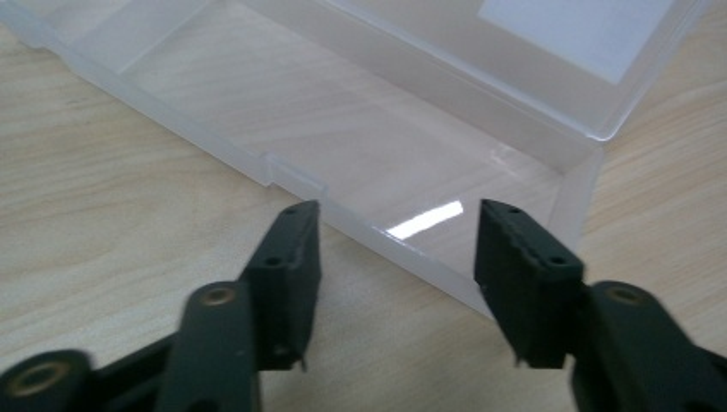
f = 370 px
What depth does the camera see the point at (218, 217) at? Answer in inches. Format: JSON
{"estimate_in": 5}
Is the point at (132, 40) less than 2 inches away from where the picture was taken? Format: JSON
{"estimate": false}
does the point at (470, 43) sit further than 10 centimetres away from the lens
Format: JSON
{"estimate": true}
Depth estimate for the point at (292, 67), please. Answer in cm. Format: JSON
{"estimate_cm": 15}
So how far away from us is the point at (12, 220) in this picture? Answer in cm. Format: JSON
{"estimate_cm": 11}
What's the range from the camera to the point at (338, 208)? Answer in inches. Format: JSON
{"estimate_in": 5}
